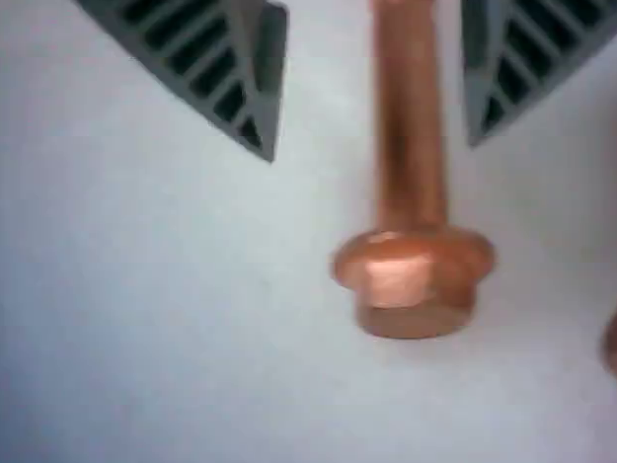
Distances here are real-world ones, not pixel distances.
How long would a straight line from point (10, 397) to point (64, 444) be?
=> Roughly 1.2 inches
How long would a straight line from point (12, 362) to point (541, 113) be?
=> Roughly 7.8 inches
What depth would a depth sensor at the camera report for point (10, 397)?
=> Roughly 6.8 inches
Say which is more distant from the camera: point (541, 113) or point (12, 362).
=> Point (12, 362)
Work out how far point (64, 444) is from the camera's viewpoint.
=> Roughly 7.2 inches
